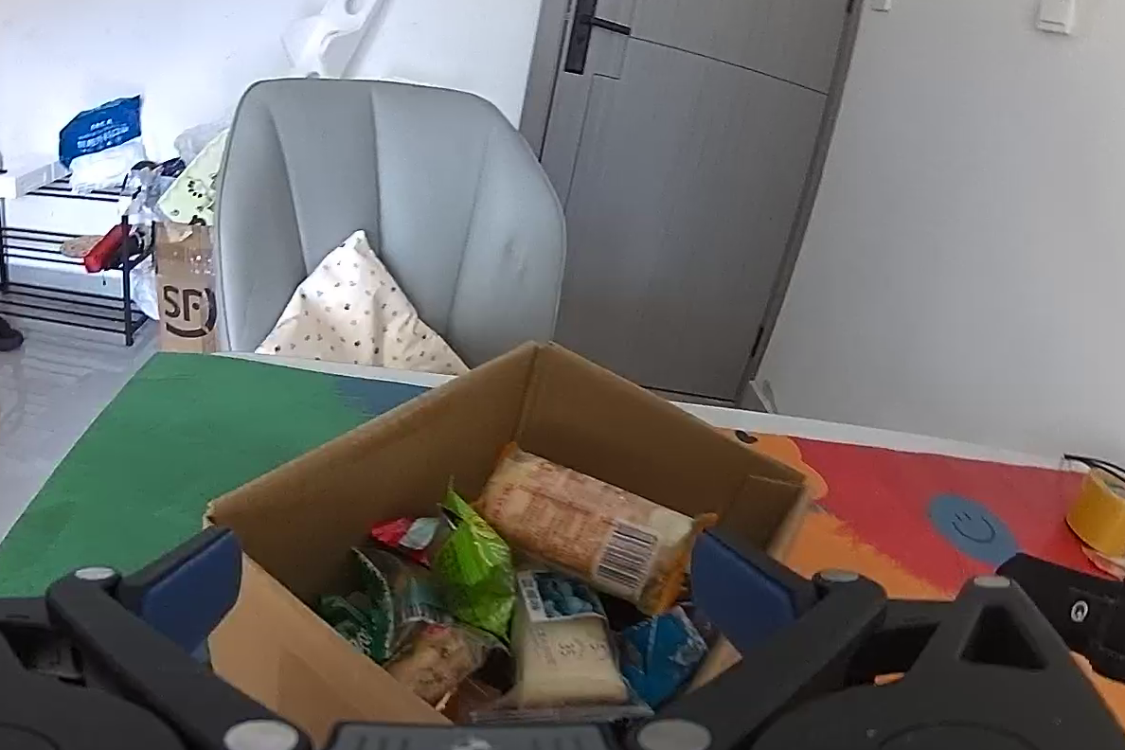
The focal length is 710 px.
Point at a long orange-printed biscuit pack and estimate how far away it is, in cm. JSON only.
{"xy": [586, 528], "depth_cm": 25.0}
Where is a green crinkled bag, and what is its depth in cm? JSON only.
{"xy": [474, 566], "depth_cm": 23.3}
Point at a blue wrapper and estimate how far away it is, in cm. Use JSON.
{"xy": [657, 647], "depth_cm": 23.0}
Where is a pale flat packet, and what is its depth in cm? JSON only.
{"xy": [567, 656], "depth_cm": 22.9}
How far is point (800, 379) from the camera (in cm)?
172.3
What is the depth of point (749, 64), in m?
1.60
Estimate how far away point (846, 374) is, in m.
1.50
